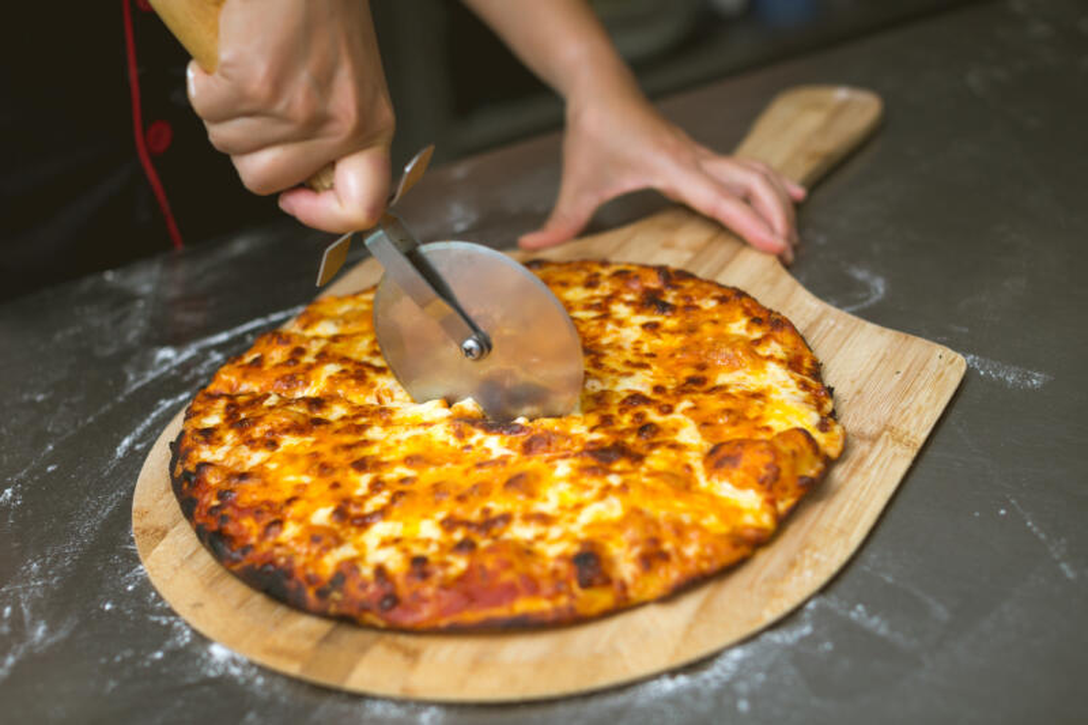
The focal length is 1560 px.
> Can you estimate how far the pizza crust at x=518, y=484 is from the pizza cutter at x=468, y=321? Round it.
Around 9 centimetres.
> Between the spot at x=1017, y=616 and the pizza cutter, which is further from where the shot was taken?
The pizza cutter.
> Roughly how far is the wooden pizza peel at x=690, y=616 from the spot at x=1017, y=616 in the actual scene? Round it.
Around 13 centimetres.
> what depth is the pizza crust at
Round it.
Around 67 centimetres.
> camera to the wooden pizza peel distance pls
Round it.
Around 63 centimetres.
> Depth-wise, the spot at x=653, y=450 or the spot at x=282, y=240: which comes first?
The spot at x=653, y=450.
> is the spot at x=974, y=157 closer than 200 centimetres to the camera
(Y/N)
Y.
